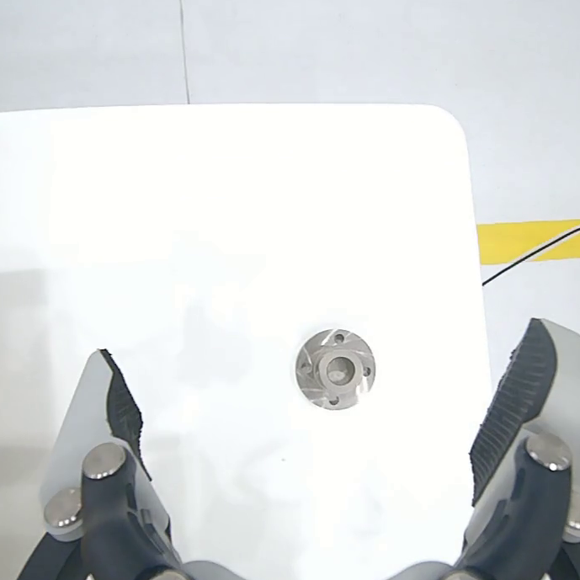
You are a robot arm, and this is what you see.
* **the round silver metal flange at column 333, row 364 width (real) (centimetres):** 5.6
